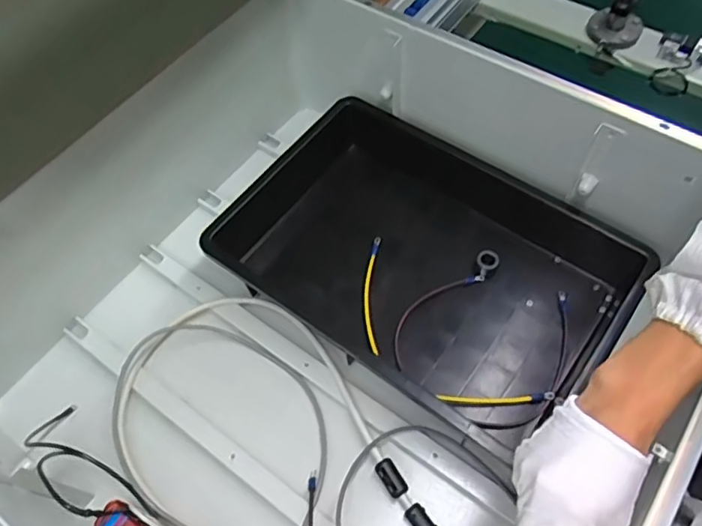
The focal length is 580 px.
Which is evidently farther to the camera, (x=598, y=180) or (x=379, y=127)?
(x=379, y=127)

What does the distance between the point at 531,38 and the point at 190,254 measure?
919mm

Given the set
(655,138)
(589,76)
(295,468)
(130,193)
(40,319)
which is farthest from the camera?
(589,76)

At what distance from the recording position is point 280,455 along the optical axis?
625 mm

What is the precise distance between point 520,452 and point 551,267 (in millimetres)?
333

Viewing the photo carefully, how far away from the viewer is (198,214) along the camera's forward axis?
2.602 ft

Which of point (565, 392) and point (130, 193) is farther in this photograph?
point (130, 193)

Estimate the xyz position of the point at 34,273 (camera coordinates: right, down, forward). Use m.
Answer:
(-0.373, 0.012, 0.683)

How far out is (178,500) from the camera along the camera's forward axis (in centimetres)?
60.0

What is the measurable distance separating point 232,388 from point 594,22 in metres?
1.03

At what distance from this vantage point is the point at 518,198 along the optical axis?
696 mm

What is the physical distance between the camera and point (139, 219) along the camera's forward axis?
30.40 inches

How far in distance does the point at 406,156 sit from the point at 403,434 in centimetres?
35.3

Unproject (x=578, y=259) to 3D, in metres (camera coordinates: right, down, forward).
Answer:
(0.274, -0.004, 0.698)

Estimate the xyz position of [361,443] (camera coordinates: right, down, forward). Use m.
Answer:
(0.011, 0.195, 0.626)

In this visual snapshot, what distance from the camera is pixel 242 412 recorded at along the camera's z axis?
65.4 centimetres

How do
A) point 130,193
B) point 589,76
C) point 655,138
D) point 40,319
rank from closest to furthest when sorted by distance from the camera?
point 655,138, point 40,319, point 130,193, point 589,76

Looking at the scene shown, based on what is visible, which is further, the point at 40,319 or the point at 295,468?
the point at 40,319

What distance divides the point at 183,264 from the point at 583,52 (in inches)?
36.65

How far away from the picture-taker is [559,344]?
0.66m

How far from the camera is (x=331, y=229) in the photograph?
75.5 centimetres

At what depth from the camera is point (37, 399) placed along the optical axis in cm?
67.4

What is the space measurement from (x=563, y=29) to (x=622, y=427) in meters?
1.03
